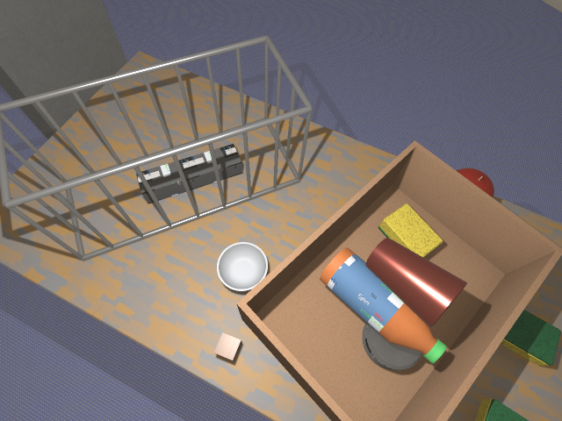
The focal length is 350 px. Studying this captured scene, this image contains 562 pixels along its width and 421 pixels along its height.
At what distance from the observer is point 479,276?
594 millimetres

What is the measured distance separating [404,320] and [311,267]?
178 millimetres

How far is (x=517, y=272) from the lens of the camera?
55.4 cm

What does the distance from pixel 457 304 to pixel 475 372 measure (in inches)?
6.61

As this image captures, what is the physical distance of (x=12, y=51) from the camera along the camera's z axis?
1188mm

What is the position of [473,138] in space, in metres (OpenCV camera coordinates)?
(1.061, -0.399, 1.939)

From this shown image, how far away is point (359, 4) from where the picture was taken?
7.975ft

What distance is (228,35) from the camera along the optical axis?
223.6cm

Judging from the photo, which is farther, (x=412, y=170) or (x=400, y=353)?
(x=412, y=170)

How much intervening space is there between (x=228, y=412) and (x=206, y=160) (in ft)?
3.533

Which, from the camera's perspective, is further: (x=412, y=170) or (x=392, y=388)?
(x=412, y=170)

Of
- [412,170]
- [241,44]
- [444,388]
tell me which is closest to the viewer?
[444,388]

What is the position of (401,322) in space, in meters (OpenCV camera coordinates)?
(0.157, 0.145, 0.457)

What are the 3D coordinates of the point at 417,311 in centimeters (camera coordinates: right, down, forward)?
(16.9, 12.6, 43.7)

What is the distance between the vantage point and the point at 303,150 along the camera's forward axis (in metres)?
0.576

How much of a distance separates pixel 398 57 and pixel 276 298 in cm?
211.3

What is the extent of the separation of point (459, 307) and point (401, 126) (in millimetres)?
1566

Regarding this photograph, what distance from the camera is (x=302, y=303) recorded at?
56.2 cm

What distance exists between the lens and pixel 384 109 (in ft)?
6.588

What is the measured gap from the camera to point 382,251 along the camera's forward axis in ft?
1.526

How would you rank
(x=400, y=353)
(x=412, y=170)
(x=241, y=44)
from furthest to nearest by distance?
1. (x=412, y=170)
2. (x=241, y=44)
3. (x=400, y=353)

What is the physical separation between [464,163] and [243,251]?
5.464 feet

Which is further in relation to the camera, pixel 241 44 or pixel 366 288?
pixel 241 44
